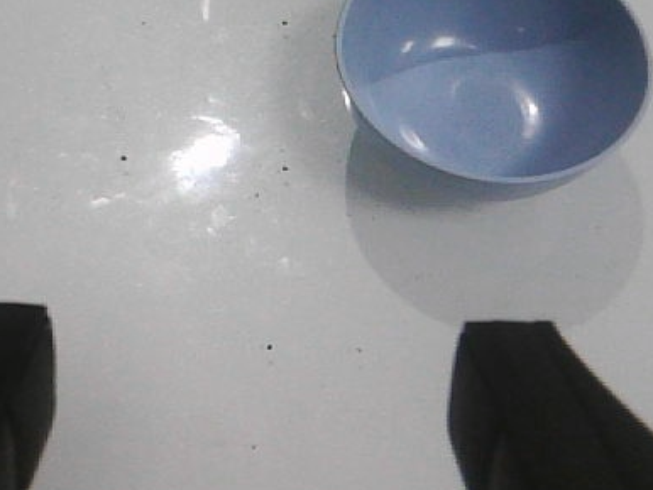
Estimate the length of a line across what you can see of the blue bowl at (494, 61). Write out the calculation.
Real size ~ 13.1 cm
Edges: (339, 60), (648, 60)
Apparent size = 648 - 339 = 309 px
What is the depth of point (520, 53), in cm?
41.2
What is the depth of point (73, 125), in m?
0.405
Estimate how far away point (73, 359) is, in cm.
34.9
